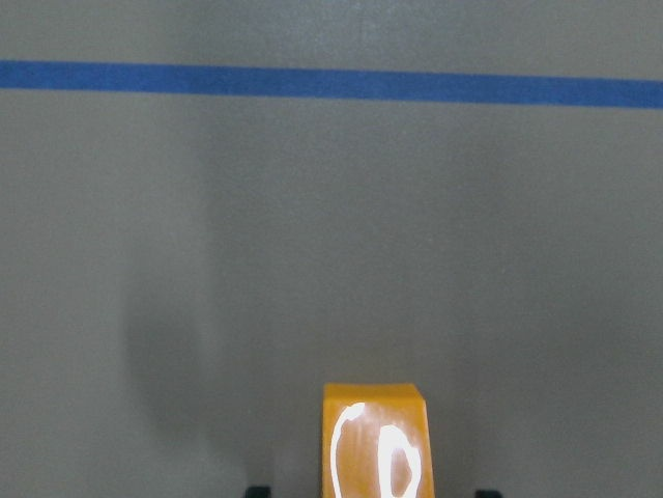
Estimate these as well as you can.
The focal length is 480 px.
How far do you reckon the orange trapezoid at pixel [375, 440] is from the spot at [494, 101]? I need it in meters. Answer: 0.118
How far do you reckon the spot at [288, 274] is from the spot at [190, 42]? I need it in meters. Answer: 0.087
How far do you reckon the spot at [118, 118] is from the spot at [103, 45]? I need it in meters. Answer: 0.026
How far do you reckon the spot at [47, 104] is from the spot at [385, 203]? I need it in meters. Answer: 0.122
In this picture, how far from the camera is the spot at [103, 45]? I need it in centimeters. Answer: 16.6
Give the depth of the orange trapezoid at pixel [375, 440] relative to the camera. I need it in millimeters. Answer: 137
